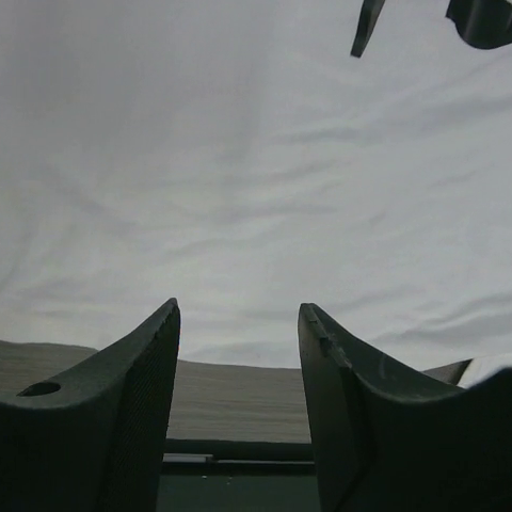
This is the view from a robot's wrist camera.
lateral offset of the white cloth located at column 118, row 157 from the gripper fingers? left 6.5 cm
